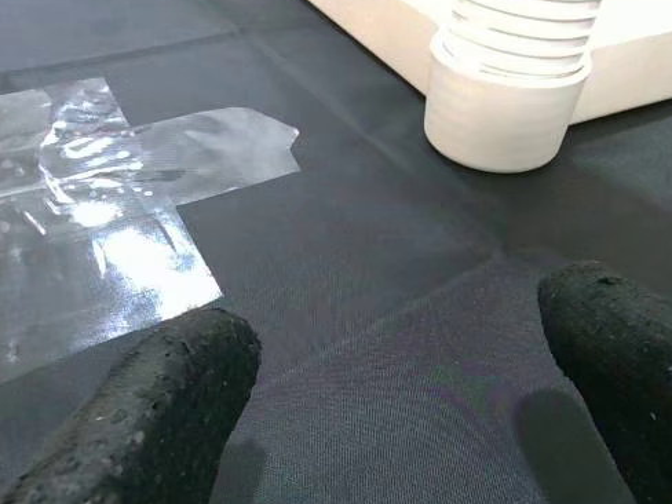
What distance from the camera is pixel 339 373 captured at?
14.7 cm

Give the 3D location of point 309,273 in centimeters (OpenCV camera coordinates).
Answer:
(-0.8, 0.7, 17.4)

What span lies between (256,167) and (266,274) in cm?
5.7

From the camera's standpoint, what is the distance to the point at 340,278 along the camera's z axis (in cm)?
17.2

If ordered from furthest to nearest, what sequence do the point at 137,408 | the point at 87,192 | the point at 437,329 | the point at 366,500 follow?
1. the point at 87,192
2. the point at 437,329
3. the point at 366,500
4. the point at 137,408

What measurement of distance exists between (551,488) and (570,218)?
104 millimetres

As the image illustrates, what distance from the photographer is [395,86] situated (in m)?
0.263

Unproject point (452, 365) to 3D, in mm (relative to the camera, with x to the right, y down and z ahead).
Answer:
(32, 32, 149)

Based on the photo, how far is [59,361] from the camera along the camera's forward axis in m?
0.150

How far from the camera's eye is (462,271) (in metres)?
0.175

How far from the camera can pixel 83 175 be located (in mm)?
208

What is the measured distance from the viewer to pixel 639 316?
7.1 centimetres

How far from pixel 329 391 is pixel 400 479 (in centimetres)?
2.9

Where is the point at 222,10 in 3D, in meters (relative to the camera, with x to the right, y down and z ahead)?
(-0.065, -0.139, 0.324)

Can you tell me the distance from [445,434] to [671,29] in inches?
7.63

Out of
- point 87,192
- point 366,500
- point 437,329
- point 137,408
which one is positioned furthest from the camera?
point 87,192

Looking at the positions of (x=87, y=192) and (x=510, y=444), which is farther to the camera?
(x=87, y=192)

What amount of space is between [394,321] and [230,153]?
10.2 cm

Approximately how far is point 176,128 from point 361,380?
0.140 metres

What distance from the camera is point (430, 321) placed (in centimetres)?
16.0

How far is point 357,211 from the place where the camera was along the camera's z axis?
196 millimetres

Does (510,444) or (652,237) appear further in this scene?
(652,237)

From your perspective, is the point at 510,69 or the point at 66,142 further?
the point at 66,142
